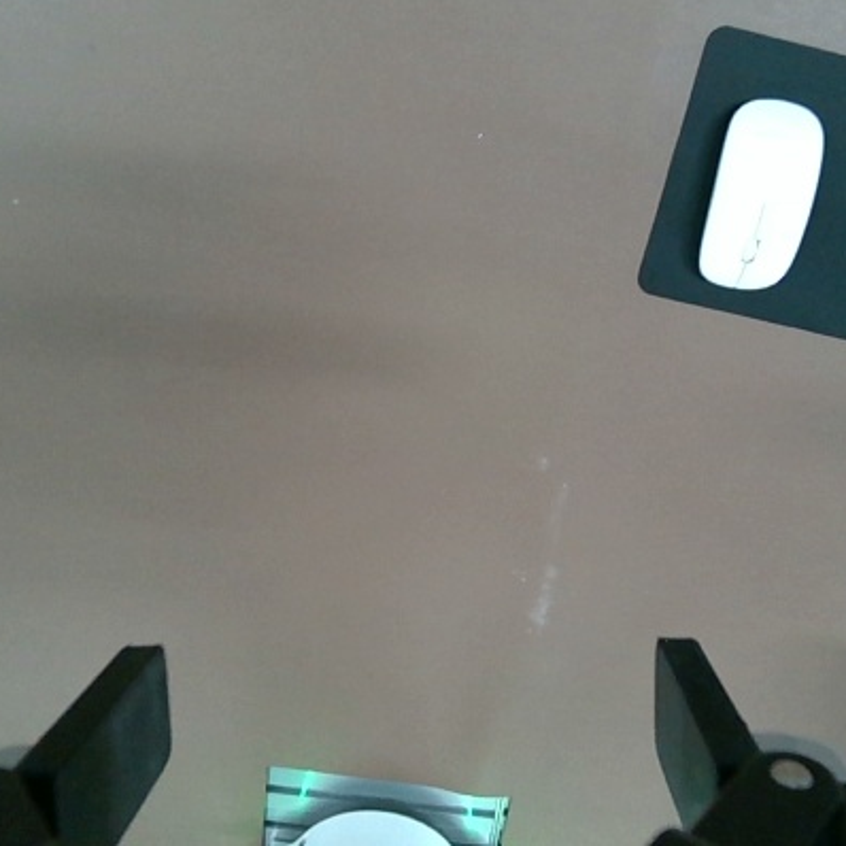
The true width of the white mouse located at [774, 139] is 6 centimetres.
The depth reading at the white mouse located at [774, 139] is 47 centimetres.
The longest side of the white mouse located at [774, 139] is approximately 11 centimetres.
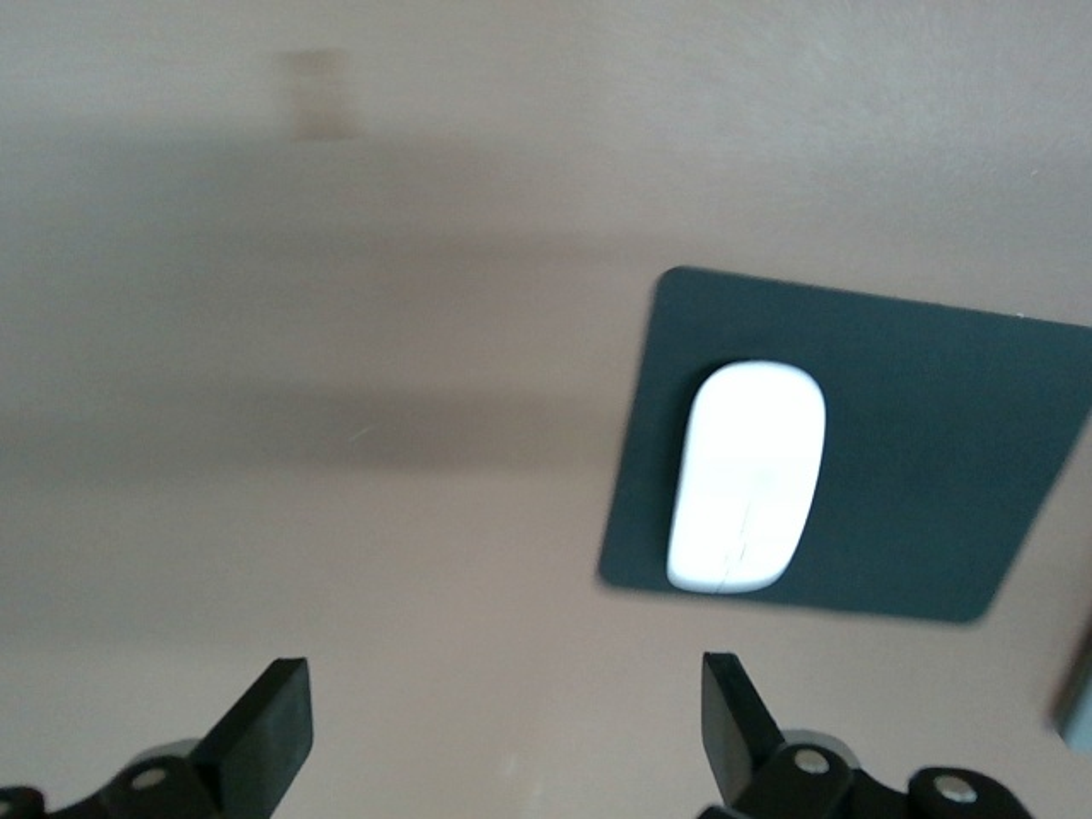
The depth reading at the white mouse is 28 centimetres.
